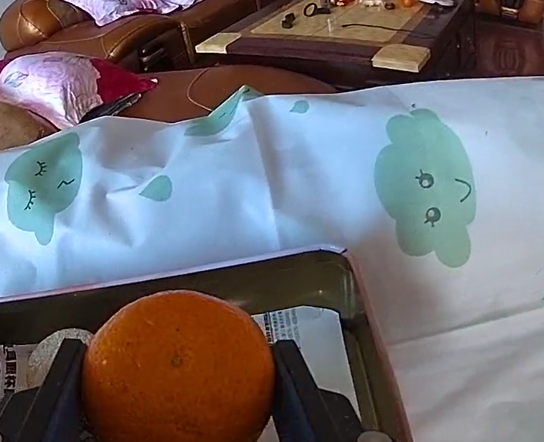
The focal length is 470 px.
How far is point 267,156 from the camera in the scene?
0.651 ft

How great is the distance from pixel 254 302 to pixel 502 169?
11.9 cm

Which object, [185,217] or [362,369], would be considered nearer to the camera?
[362,369]

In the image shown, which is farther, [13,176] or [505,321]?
[13,176]

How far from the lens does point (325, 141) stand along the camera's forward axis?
0.199 m

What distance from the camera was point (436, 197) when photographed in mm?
188

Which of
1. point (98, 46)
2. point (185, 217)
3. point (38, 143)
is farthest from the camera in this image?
point (98, 46)

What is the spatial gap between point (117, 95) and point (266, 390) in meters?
1.352

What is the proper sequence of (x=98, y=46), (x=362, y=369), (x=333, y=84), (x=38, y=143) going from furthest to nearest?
(x=98, y=46) > (x=333, y=84) > (x=38, y=143) > (x=362, y=369)

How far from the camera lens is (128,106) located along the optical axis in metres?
1.342

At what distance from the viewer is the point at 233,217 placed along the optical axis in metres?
0.190

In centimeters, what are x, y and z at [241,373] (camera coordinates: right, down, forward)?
(-0.6, 3.3, 9.7)

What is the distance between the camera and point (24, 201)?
0.198 m

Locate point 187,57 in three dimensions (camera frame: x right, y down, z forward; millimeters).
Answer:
(-383, -784, 2127)

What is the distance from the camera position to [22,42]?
2059mm

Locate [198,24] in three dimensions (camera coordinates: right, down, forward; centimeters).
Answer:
(-32.4, -95.9, 212.2)

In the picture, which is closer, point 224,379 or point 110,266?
point 224,379

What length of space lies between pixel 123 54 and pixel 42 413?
6.444 feet

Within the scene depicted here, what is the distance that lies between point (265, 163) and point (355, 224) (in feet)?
0.147

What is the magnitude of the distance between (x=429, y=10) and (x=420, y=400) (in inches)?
67.03

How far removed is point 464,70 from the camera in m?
1.875

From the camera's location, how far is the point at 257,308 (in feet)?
0.600

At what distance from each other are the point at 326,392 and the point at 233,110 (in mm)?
157
